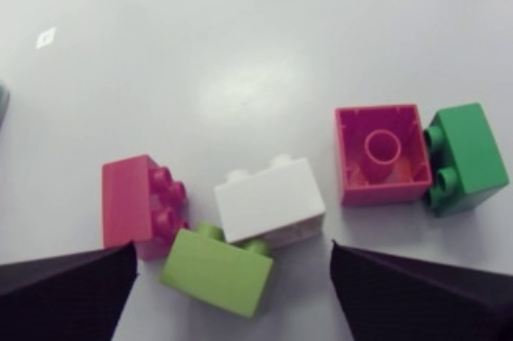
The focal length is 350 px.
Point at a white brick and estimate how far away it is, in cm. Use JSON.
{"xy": [271, 202], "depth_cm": 10.8}
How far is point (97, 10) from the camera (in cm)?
21.5
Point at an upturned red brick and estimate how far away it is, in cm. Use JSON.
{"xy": [380, 154], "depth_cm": 12.4}
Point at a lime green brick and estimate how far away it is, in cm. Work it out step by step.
Position in the image: (216, 269)
Endpoints: (205, 303), (226, 242)
Size in the image = sqrt((226 - 205)^2 + (303 - 242)^2) = 65 px
Actual size ≈ 2.0 cm
Distance = focal length * actual size / size in the image = 350 * 2.0 / 65 = 10.8 cm
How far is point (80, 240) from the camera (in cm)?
15.1
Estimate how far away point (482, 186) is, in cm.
9.4
